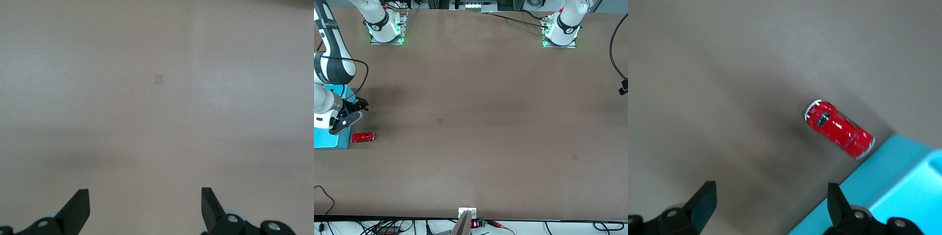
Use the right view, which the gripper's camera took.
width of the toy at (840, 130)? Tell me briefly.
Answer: 4.0 centimeters or so.
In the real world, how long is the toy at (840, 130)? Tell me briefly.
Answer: I make the toy at (840, 130) about 11.5 centimeters.
